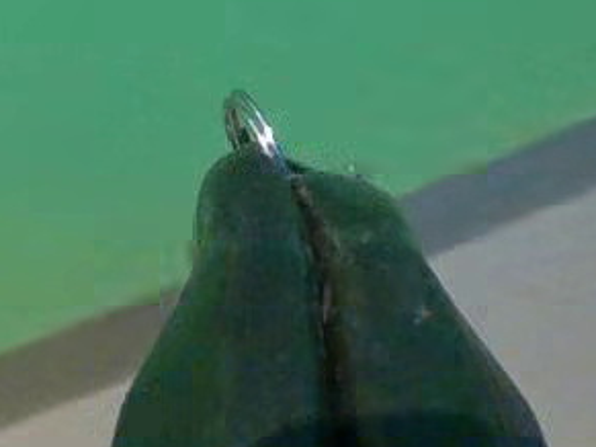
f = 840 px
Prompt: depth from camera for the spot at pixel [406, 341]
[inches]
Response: 2.6 in.

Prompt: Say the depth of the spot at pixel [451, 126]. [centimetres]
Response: 26.7 cm.

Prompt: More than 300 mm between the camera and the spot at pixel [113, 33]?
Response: Nope.

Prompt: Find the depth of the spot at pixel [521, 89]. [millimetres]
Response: 270 mm.

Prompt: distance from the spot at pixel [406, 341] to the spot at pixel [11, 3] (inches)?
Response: 5.7 in.

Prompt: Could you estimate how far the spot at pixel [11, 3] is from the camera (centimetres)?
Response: 17.8 cm.

